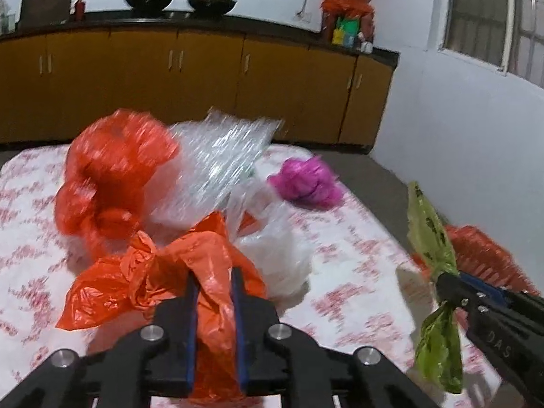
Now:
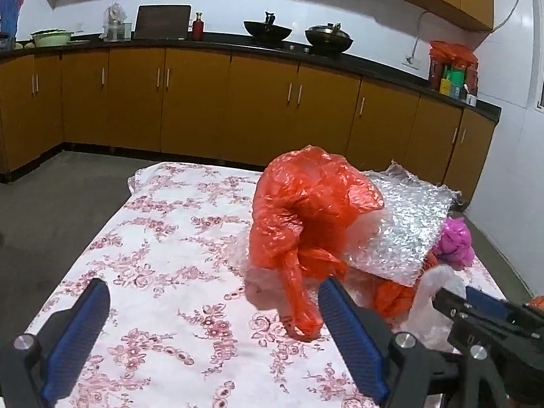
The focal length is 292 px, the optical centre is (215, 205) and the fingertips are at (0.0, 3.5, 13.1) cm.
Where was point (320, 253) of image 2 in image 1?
[116, 213]
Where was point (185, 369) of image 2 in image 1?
[10, 339]
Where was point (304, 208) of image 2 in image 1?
[92, 172]
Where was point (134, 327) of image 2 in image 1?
out of view
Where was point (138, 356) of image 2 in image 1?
out of view
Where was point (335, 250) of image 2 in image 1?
[136, 208]
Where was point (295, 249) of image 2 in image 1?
[91, 213]
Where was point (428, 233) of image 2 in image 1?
[230, 174]
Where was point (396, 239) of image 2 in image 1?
[193, 186]
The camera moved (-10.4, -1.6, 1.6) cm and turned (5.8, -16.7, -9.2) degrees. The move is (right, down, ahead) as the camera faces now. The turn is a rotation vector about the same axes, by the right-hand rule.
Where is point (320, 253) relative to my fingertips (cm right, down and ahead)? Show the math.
Match in image 1: (116, 213)
Lens distortion: too large to triangulate
Depth ≈ 23.2 cm
Right of the camera ≈ 8.8 cm
Down from the camera ≈ 4.0 cm
Offset = (right, down, depth) − fingertips = (8.8, 4.0, 23.2) − (0.0, 3.5, 13.1) = (8.8, 0.5, 10.1) cm
Between the fingers? no
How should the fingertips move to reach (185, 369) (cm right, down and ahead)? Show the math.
Match in image 1: (10, 339)
Lens distortion: too large to triangulate
Depth ≈ 18.6 cm
Right of the camera ≈ -2.1 cm
Down from the camera ≈ 11.8 cm
Offset = (right, down, depth) − fingertips = (-2.1, 11.8, 18.6) − (0.0, 3.5, 13.1) = (-2.1, 8.3, 5.5) cm
Between the fingers? no
